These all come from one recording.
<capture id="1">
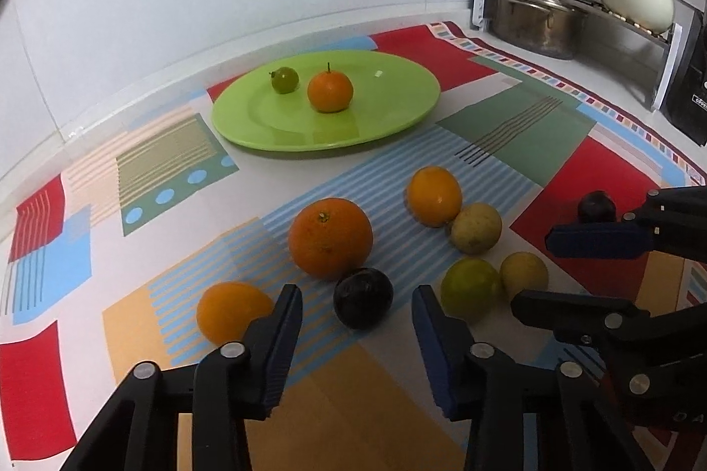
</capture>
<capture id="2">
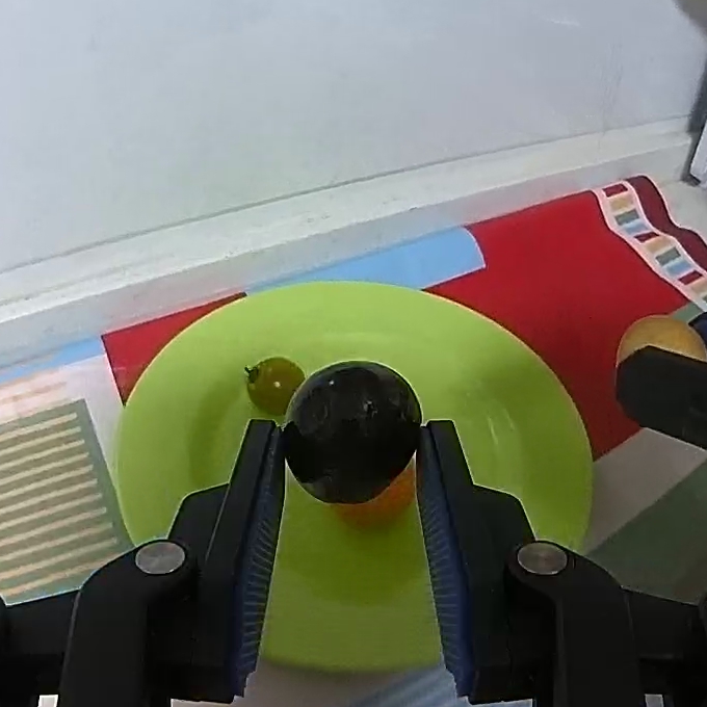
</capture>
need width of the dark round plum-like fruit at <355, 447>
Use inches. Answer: 1.0 inches.
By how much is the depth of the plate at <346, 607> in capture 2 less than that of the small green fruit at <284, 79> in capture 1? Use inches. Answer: 2.4 inches.
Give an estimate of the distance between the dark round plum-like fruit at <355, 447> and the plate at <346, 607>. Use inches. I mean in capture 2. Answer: 5.9 inches.
